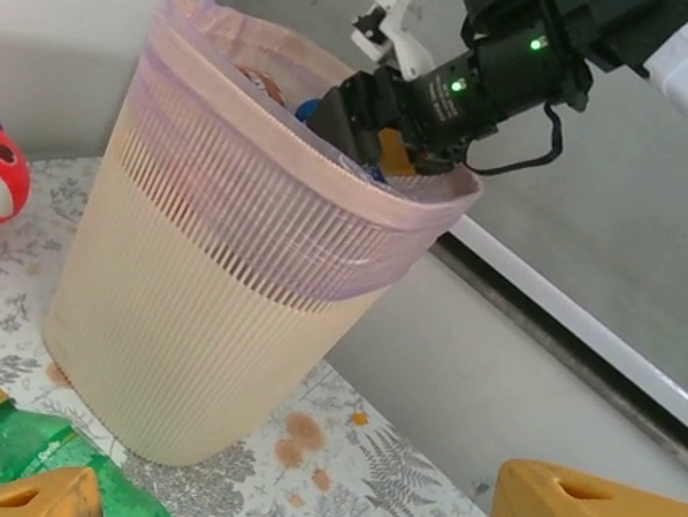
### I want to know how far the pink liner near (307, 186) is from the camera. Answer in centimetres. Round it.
I'd estimate 35 centimetres.

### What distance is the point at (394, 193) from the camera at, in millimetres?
Estimated at 375 millimetres.

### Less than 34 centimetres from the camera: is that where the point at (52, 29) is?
Nope.

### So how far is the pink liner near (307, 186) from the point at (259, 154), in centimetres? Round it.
Approximately 3 centimetres.

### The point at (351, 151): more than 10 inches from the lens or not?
Yep.

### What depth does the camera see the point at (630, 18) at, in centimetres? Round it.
It's roughly 38 centimetres from the lens.

